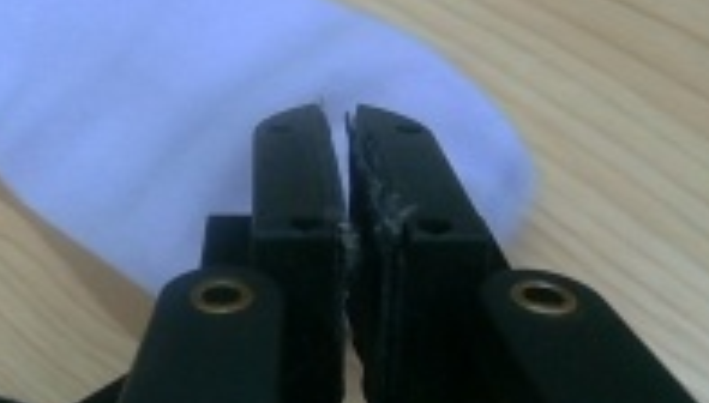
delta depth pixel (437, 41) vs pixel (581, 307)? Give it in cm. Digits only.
11.2

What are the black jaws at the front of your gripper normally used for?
They are used for grasping and holding objects.

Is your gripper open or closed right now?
It is nearly closed, with only a narrow gap between the jaws.

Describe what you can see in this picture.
Two black gripper jaws with a slim gap between them are in front of a pale, bluish-white piece of fabric with a rounded end, which looks like a sock, on a light wood-grain surface.

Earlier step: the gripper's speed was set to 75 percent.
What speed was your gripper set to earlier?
75 percent

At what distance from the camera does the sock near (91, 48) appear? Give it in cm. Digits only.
16.8

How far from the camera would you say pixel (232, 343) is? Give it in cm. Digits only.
6.6

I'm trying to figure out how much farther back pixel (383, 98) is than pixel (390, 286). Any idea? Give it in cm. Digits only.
8.9

